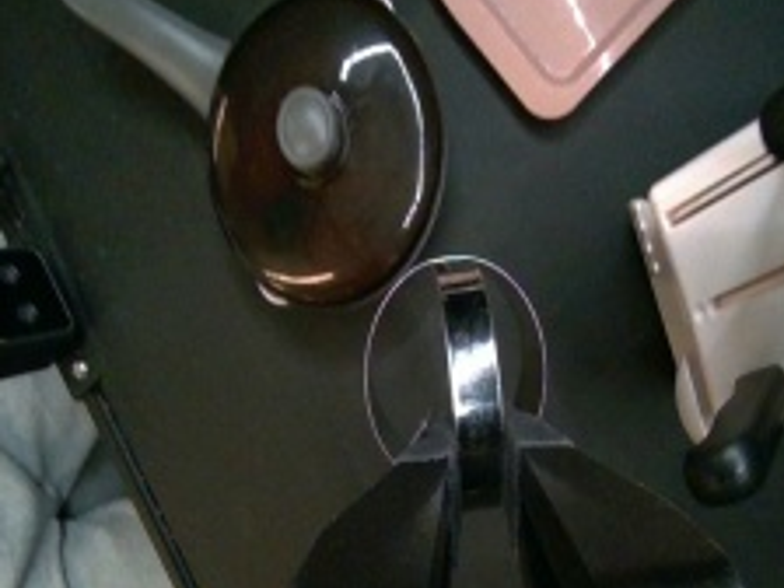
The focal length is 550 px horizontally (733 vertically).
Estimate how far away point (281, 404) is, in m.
0.30
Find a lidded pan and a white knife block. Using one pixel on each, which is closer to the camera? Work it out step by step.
Lidded pan: at (323, 134), depth: about 23.3 cm
White knife block: at (771, 257), depth: about 16.3 cm
Compare the depths: 16.3 < 23.3
Answer: white knife block
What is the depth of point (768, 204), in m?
0.16
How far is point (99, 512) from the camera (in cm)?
51.3
